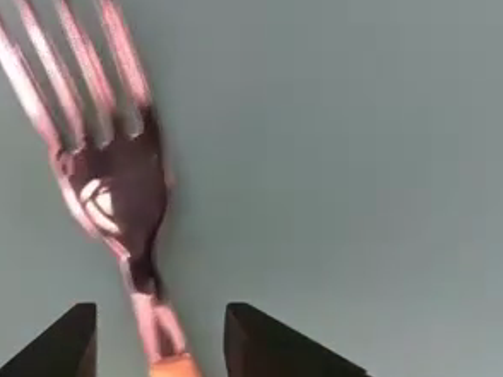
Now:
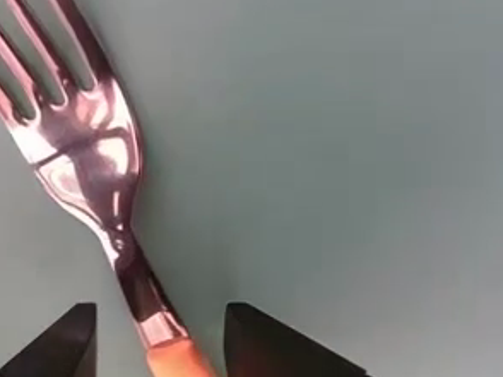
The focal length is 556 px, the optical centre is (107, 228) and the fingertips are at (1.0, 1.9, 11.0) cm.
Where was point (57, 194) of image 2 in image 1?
[87, 224]
